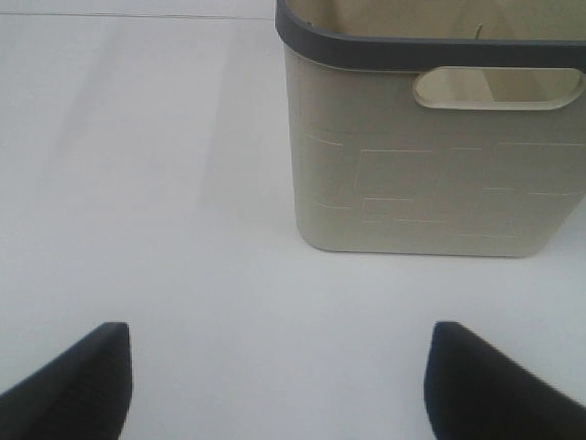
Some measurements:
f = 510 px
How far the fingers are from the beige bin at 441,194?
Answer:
roughly 27.5cm
